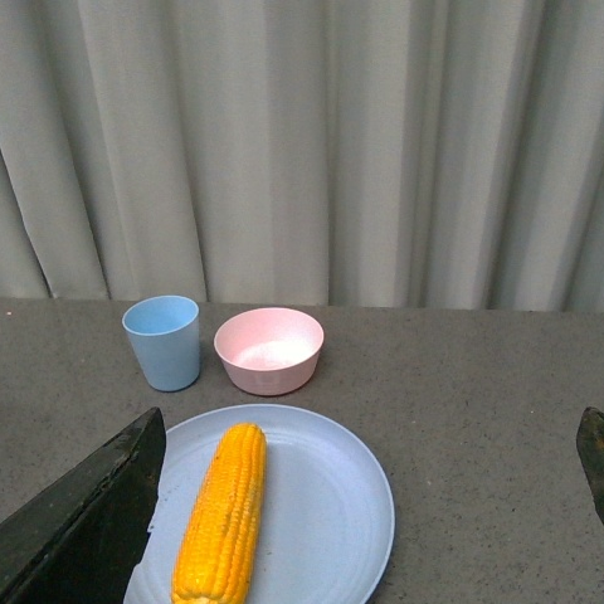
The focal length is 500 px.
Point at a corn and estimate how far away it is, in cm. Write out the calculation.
Location: (223, 516)
Opposite edges: (193, 510), (259, 520)
Apparent size = sqrt((259 - 193)^2 + (520 - 510)^2) = 67 px
Actual size ≈ 4.8 cm
Distance = focal length * actual size / apparent size = 500 * 4.8 / 67 = 35.8 cm
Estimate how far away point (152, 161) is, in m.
0.594
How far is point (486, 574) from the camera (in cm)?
36.0
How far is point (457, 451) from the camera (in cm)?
46.4
